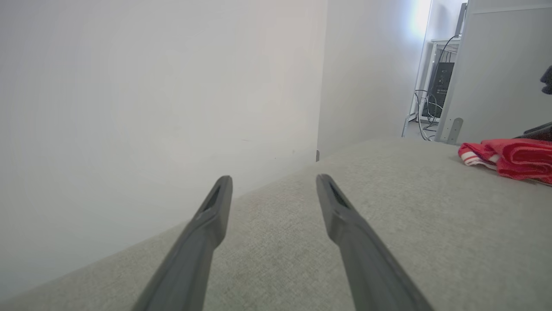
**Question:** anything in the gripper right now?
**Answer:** No, the jaws are open with nothing between them.

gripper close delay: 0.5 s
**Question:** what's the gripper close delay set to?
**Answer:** The gripper close delay is 0.5 s.

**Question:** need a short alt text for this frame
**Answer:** Open dark gripper fingers over a mostly bare grey surface, with folded red fabric off to the right.

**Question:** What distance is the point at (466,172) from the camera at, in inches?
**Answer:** 12.4

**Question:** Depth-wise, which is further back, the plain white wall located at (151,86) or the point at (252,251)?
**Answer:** plain white wall located at (151,86)

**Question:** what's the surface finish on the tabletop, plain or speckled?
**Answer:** finely speckled grey

